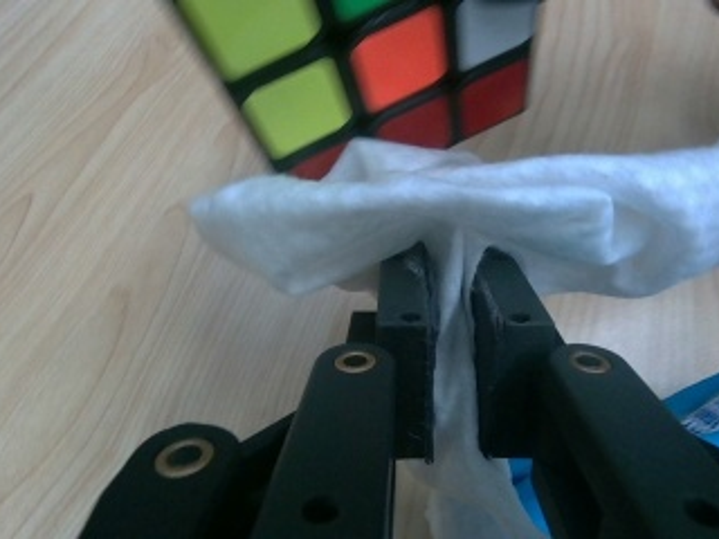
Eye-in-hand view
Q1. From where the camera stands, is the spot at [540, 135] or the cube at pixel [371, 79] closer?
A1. the cube at pixel [371, 79]

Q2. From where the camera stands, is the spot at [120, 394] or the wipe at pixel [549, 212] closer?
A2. the wipe at pixel [549, 212]

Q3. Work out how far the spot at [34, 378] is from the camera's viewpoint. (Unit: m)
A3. roughly 0.181 m

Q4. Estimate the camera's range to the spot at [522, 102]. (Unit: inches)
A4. roughly 3.9 in

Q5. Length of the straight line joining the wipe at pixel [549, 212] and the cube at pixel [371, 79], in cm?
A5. roughly 3.8 cm

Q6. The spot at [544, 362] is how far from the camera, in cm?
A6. roughly 7.1 cm

